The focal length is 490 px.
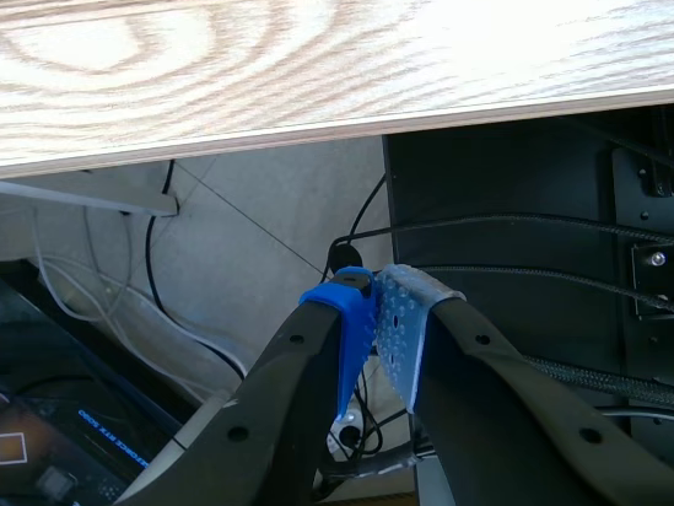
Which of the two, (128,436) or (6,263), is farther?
(6,263)

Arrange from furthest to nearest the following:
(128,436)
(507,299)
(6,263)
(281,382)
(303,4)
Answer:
1. (6,263)
2. (128,436)
3. (507,299)
4. (303,4)
5. (281,382)

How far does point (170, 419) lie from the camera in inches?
30.63

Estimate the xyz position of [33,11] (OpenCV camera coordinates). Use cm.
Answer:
(-8.0, -6.3, 12.7)

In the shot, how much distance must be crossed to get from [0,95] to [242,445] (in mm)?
121

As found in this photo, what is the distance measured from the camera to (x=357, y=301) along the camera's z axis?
0.111 m

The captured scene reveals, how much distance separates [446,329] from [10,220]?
3.236ft

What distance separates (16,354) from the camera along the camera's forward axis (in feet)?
2.486

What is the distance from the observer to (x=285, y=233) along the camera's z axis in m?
0.854

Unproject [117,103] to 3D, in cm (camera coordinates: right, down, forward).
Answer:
(-5.8, -4.0, 12.8)

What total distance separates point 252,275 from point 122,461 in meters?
0.352

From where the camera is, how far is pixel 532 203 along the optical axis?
14.09 inches

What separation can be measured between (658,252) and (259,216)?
2.079ft

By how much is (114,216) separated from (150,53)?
31.86 inches

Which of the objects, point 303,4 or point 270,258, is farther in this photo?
point 270,258

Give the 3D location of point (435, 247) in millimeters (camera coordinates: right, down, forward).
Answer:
(74, -4, 365)

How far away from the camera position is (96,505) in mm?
621

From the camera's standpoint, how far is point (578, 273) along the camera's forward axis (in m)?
0.357

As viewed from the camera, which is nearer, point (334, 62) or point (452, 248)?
point (334, 62)

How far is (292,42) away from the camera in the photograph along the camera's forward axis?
0.416 ft

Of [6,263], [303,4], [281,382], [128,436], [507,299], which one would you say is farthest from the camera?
[6,263]

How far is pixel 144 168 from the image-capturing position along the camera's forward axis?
85.4cm

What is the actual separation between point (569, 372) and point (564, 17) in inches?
10.46
